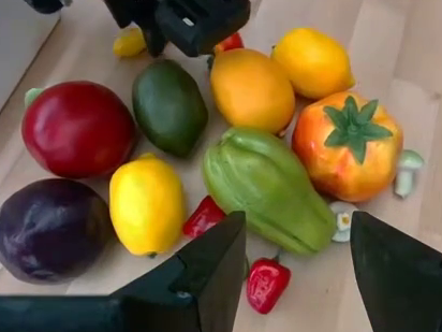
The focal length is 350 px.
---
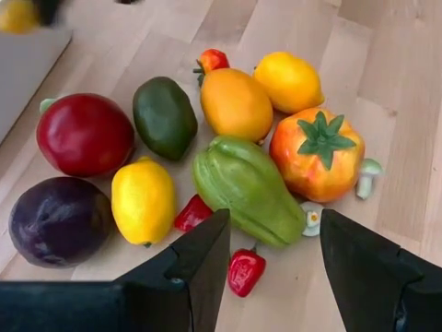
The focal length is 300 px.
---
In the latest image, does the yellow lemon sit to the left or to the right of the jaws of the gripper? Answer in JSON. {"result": "left"}
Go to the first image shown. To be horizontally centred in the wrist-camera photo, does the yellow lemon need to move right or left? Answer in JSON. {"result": "left"}
